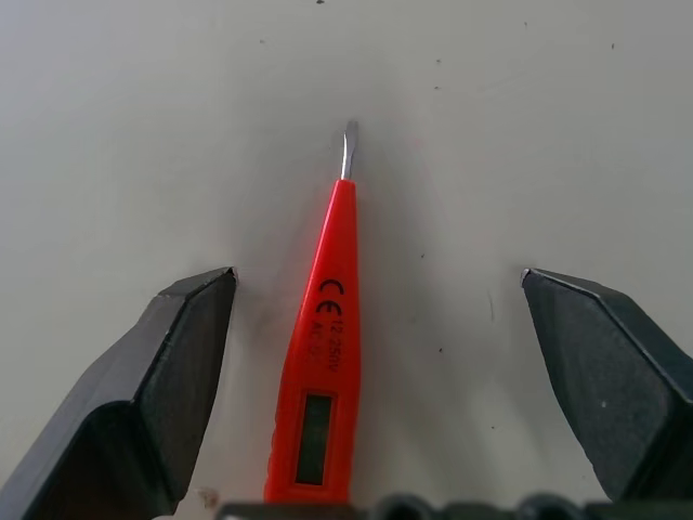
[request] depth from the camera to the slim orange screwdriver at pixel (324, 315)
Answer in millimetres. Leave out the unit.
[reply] 92
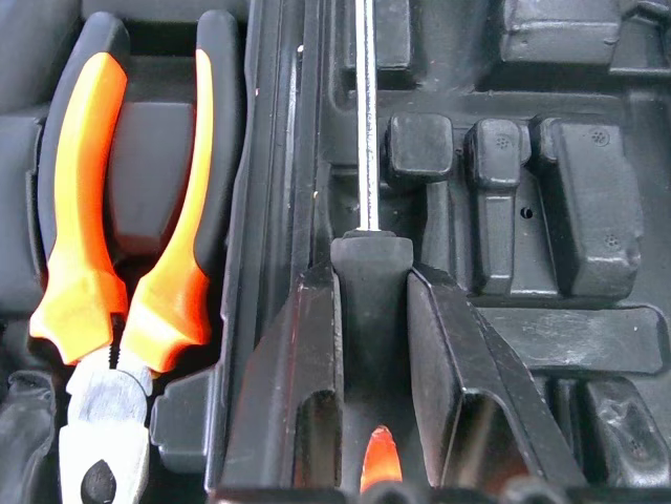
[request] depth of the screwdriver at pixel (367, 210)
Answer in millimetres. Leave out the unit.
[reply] 106
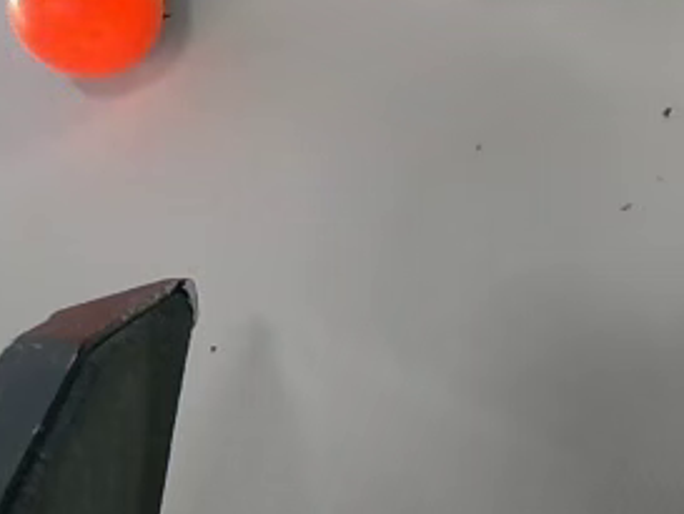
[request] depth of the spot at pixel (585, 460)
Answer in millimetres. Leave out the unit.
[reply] 109
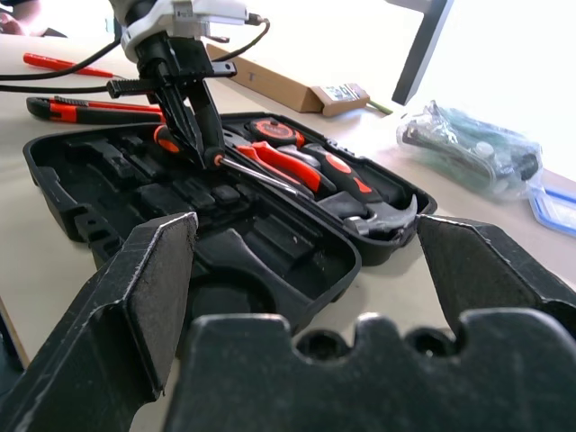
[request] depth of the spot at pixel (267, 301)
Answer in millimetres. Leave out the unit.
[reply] 199
